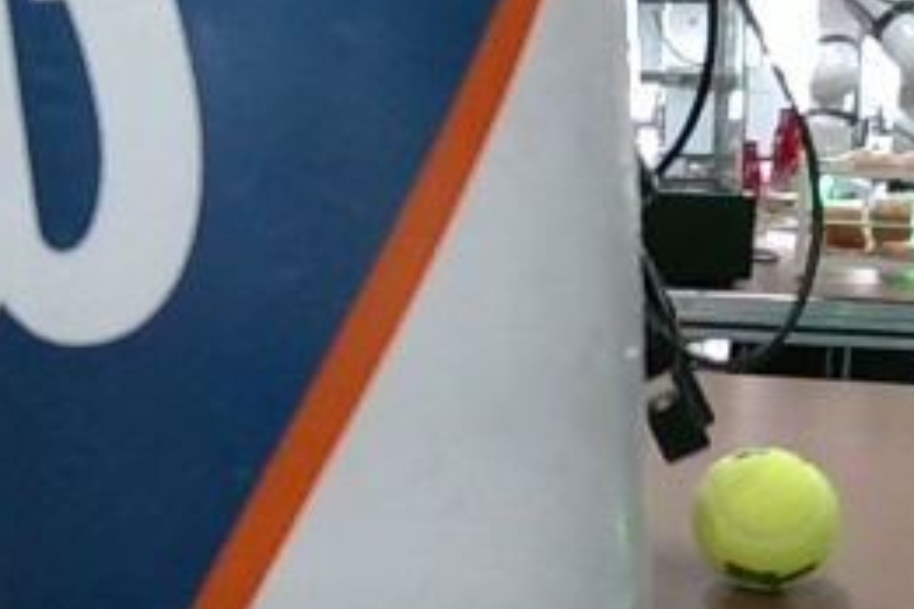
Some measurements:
Operator: What's the yellow-green tennis ball seen at <765, 509>'s width? (Unit: millimeters) Tell me briefly.
Robot: Best guess: 66 millimetres.
Operator: How far is the yellow-green tennis ball seen at <765, 509> from where the picture was taken? (Unit: millimeters) Tell me briefly.
Robot: 627 millimetres or so.
